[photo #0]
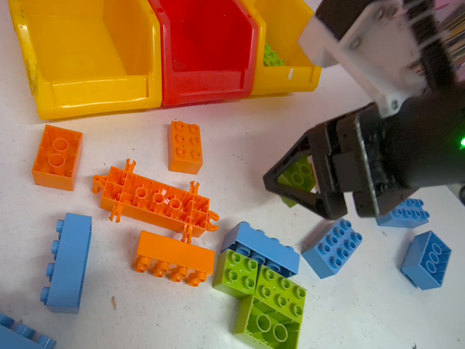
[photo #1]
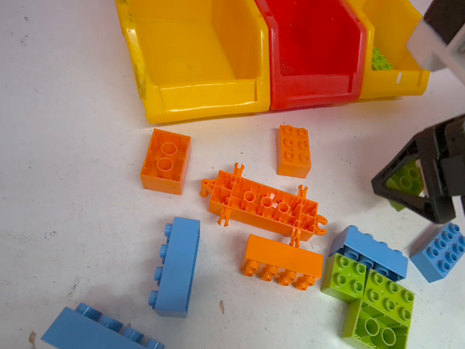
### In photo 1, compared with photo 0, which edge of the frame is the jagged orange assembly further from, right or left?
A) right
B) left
B) left

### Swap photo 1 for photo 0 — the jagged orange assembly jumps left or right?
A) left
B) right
A) left

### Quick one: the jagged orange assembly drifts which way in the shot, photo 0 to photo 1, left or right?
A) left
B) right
B) right

